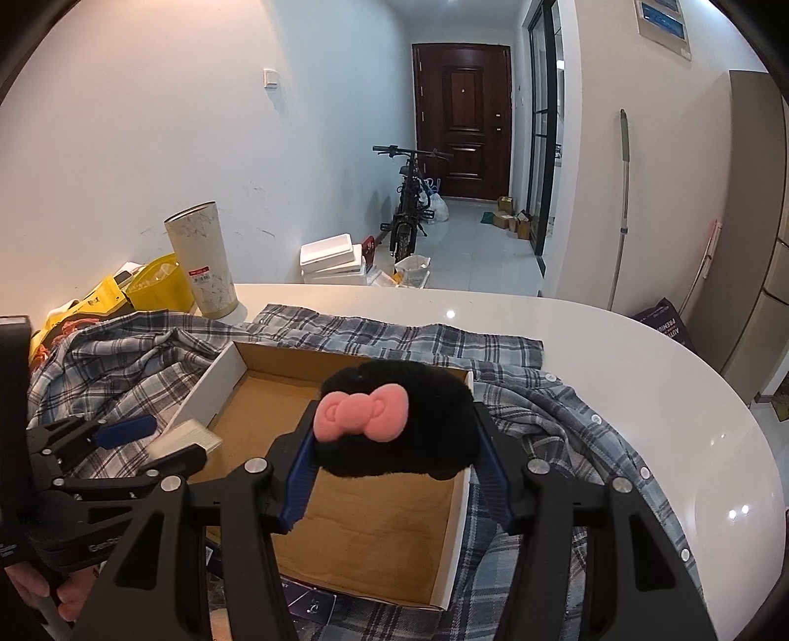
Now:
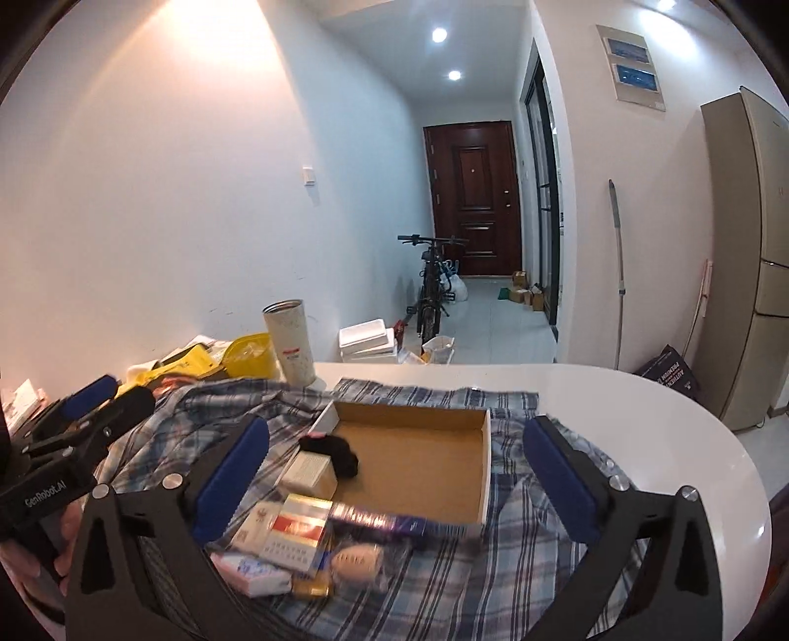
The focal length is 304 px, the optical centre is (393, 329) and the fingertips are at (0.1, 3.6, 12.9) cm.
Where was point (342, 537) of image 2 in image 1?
[216, 584]
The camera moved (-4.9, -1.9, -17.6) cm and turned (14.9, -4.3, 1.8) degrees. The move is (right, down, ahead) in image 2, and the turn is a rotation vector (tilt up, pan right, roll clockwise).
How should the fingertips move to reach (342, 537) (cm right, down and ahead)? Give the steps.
Same point in image 1: (216, 584)
Lens distortion: too large to triangulate
Estimated depth ≈ 24.9 cm
Right of the camera ≈ -5.0 cm
Down from the camera ≈ 20.9 cm
From the fingertips = (right, down, depth) - fingertips = (-5.0, 20.9, 24.9) - (0.1, 3.6, 12.9) = (-5.1, 17.3, 12.0) cm
Would the fingertips close on that exact spot? no
